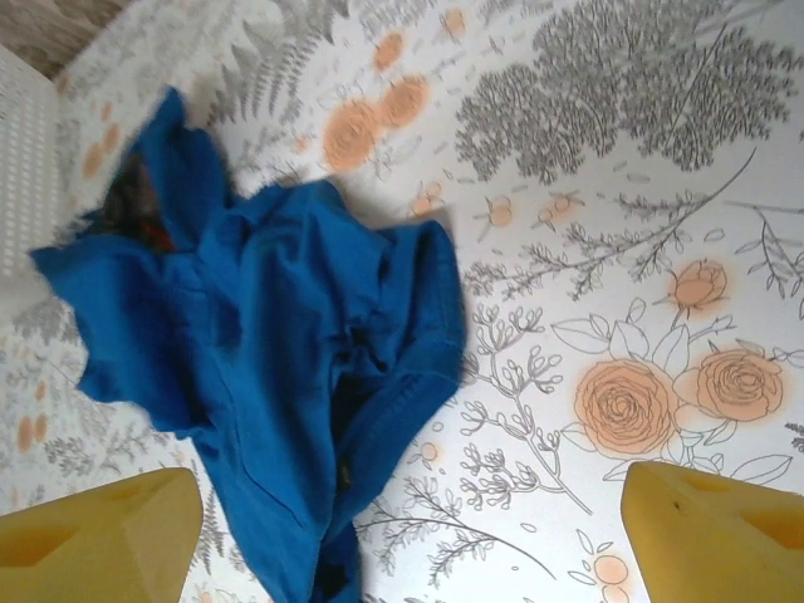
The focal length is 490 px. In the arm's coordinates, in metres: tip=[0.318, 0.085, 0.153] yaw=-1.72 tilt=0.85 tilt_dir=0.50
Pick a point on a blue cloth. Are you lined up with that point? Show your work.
Blue cloth: pixel (292, 342)
Spot straight below the gripper: (597, 438)
Offset right in the picture ≈ -0.140 m
Offset up in the picture ≈ 0.049 m
Picture right, in the arm's axes = (cos(yaw), sin(yaw)) = (cos(-1.72), sin(-1.72)) = (-0.149, -0.989)
Picture up, in the arm's axes = (-sin(yaw), cos(yaw)) = (0.989, -0.149)
Move = offset right × picture right + offset up × picture up = -0.140 × (-0.149, -0.989) + 0.049 × (0.989, -0.149) = (0.069, 0.131) m
Goal = tip + move = (0.318, 0.085) + (0.069, 0.131) = (0.387, 0.216) m
Distance to move = √(0.069² + 0.131²) = 0.148 m
Lined up (within 0.02 m)? 0.148 ≥ 0.02, so no
